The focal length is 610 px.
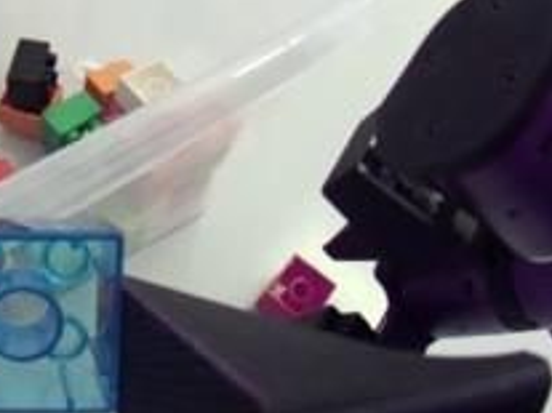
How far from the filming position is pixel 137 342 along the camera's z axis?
0.09 metres

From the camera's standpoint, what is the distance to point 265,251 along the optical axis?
0.37 metres

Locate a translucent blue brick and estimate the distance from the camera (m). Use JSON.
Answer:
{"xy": [25, 321], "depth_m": 0.091}

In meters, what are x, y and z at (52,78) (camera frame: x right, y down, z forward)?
(-0.124, -0.072, 0.316)

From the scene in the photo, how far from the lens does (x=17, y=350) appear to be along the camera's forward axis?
9.1cm

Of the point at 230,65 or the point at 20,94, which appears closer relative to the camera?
the point at 230,65

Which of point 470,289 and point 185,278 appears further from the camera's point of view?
point 185,278

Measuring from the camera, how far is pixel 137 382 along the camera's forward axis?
86 mm

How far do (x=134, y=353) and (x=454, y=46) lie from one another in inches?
5.98

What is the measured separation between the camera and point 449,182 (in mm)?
179

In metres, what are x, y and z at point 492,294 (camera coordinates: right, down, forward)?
(0.081, 0.032, 0.211)

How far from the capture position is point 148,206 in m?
0.28

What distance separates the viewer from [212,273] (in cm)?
34.8

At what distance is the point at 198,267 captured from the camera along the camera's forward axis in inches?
13.63

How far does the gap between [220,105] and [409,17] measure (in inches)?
15.97

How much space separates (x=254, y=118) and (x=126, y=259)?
140 mm

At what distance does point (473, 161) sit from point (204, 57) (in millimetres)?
198

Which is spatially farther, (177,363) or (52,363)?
(52,363)
